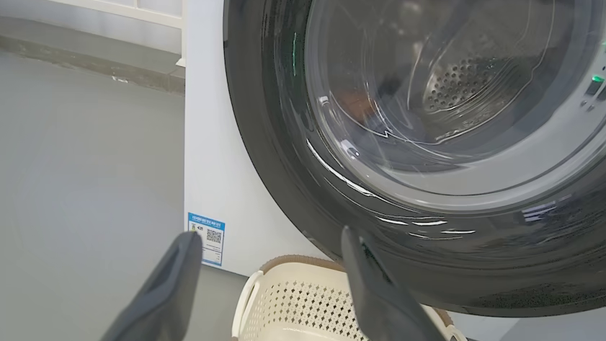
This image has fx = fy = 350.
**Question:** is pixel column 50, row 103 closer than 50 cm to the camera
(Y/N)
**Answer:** N.

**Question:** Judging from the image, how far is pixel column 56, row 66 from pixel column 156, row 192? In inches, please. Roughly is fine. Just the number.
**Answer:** 33

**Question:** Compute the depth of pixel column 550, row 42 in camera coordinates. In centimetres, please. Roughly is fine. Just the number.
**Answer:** 40

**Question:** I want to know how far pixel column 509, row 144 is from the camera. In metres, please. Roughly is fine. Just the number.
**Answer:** 0.46

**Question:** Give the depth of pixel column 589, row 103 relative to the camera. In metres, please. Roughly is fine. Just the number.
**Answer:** 0.42

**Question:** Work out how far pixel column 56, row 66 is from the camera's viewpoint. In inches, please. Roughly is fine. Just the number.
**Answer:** 49

